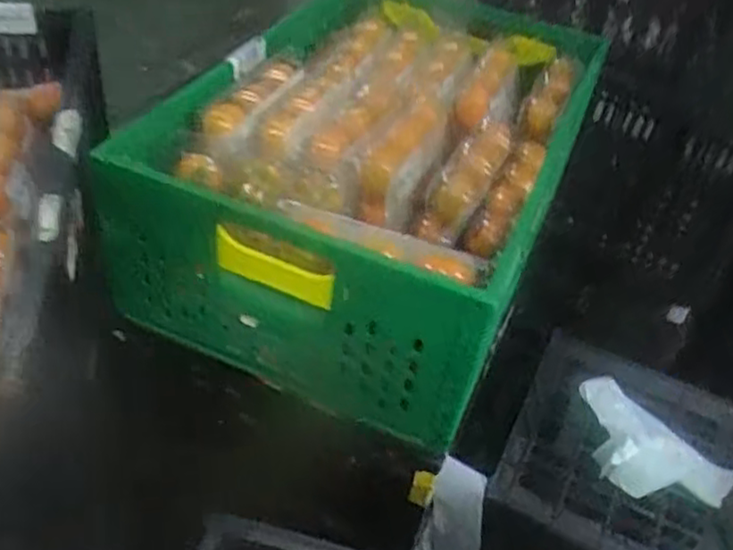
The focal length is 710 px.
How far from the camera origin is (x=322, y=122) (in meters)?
0.816

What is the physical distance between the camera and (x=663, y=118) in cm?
115.9

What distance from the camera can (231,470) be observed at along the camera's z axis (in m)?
0.830

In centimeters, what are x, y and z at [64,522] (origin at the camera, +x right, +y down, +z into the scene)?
(-32.8, 26.9, 75.0)

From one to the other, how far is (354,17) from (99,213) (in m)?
0.591

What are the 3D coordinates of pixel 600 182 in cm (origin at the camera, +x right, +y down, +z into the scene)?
(40.8, -16.1, 125.3)

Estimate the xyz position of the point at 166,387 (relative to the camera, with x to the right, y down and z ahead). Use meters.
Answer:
(-0.238, 0.134, 0.830)

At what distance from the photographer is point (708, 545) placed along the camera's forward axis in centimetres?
88.1

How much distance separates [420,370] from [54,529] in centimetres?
43.4

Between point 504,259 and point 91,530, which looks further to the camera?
point 91,530

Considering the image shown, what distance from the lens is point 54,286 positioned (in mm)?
650

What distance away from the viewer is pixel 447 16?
117.2 centimetres

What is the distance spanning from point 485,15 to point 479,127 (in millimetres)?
381

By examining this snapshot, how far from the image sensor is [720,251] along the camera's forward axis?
4.067 feet

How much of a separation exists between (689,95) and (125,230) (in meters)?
0.881

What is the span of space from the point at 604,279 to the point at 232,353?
830 mm

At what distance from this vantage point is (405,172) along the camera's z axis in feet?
2.699

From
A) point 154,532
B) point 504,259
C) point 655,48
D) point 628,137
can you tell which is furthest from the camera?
point 628,137

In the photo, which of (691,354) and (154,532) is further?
(691,354)

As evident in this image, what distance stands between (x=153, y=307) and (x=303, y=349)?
187 millimetres

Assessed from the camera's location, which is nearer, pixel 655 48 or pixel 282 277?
pixel 282 277

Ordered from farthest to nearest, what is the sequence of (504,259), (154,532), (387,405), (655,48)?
(655,48), (154,532), (387,405), (504,259)

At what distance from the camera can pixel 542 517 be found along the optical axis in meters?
0.852
